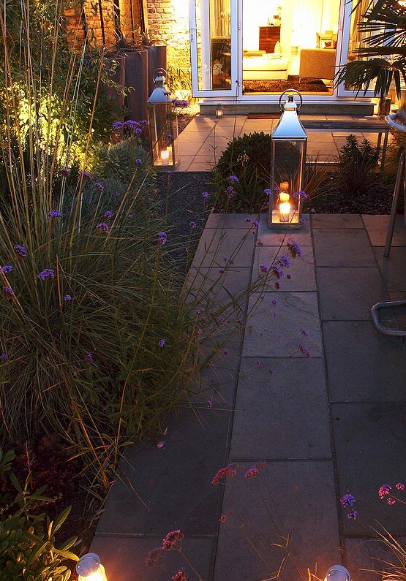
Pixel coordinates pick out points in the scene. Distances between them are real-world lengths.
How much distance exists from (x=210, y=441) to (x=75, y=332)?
71 cm

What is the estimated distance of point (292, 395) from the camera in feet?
7.99

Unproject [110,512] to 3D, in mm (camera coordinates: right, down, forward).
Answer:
(-329, 798, 1930)

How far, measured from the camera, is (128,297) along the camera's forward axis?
7.66 ft

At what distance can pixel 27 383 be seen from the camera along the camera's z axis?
210cm

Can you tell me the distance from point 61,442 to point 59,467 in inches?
5.3

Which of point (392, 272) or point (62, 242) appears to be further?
point (392, 272)

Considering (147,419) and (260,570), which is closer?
(260,570)

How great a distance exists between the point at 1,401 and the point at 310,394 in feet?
4.30

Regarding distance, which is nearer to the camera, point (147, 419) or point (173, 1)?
point (147, 419)

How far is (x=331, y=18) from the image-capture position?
11855 mm

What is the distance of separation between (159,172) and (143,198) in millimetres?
2049

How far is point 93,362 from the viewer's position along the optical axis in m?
2.09

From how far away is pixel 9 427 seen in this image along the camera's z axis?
2.09 m

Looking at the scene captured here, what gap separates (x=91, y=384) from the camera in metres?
2.03

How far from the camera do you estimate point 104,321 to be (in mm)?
2270

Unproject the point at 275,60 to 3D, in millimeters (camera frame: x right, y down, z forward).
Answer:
(1423, -4510, 10402)

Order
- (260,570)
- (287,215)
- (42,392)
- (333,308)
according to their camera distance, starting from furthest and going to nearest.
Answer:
(287,215) > (333,308) > (42,392) > (260,570)

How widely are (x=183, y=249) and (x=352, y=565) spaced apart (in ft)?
7.67

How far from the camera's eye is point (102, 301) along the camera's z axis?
2.20m

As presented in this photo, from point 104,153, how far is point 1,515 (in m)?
3.51

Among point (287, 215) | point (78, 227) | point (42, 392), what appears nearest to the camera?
point (42, 392)

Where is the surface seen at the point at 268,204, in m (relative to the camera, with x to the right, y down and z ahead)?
(0.54, -0.71, 4.35)
